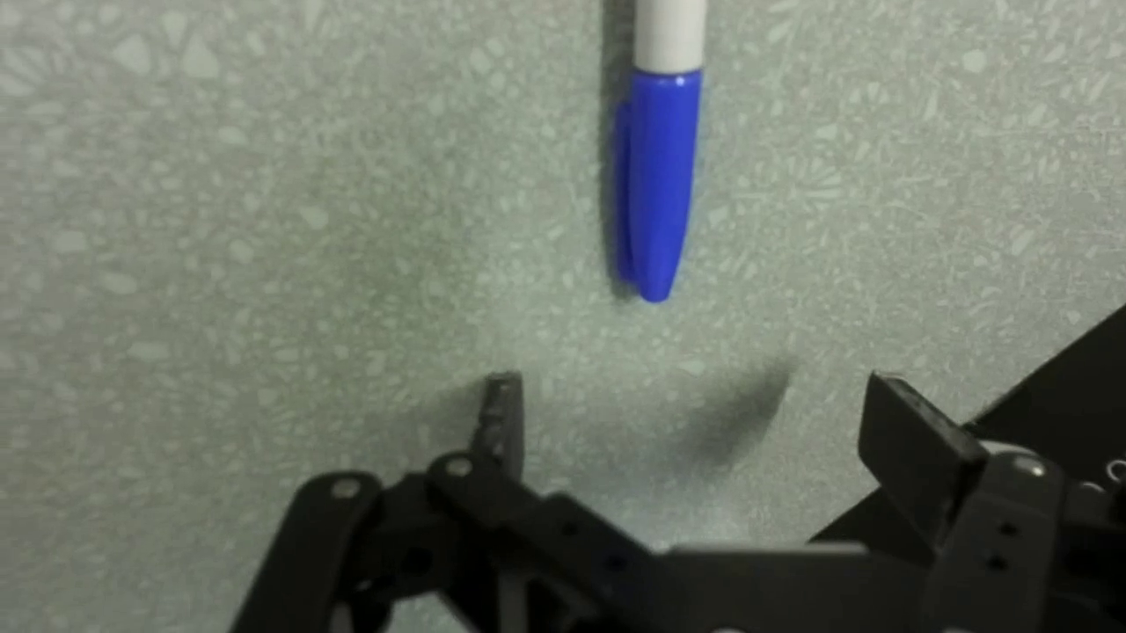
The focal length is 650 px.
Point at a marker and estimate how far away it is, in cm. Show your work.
Position in the image: (658, 115)
Endpoints: (614, 145), (695, 152)
Apparent span = √((695 - 614)² + (152 - 145)²) = 81 px
Real span ≈ 1.6 cm
Distance = focal length · real span / apparent span = 650 · 1.6 / 81 = 12.8 cm
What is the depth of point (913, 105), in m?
0.140
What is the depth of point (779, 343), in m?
0.174
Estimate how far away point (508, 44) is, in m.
0.114
